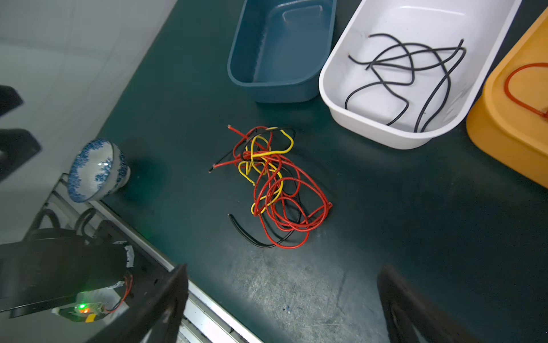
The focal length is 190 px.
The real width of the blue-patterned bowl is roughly 12.5 cm.
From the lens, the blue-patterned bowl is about 40.0 cm away.
